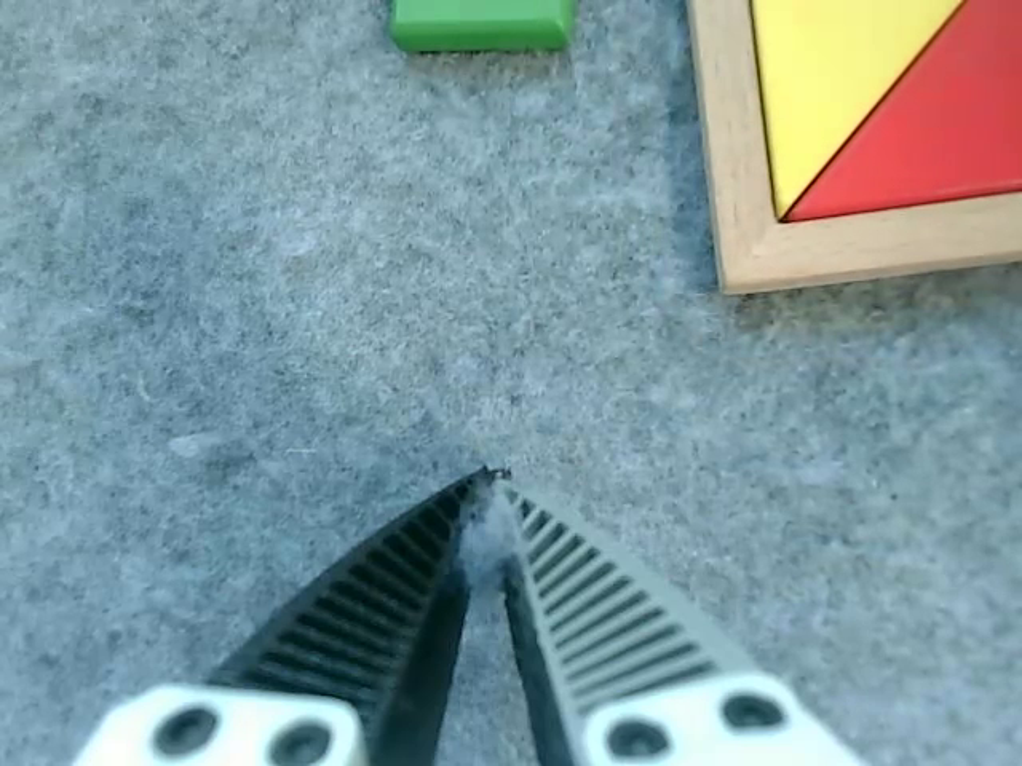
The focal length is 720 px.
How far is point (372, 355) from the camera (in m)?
0.145
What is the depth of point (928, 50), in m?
0.121
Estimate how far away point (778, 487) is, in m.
0.128
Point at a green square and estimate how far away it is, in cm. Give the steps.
Pixel: (479, 24)
Edges: (390, 26), (572, 26)
Span in pixels = 572 − 390 = 182 px
True span ≈ 3.6 cm
Depth = focal length × true span ÷ span in pixels = 720 × 3.6 ÷ 182 = 14.2 cm
